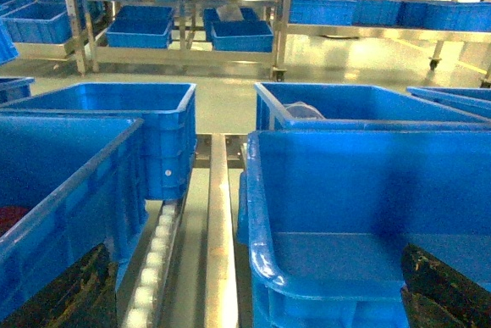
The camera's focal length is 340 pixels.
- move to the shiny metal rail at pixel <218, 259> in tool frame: left by 2.1 cm / down by 26.0 cm / forward by 27.0 cm
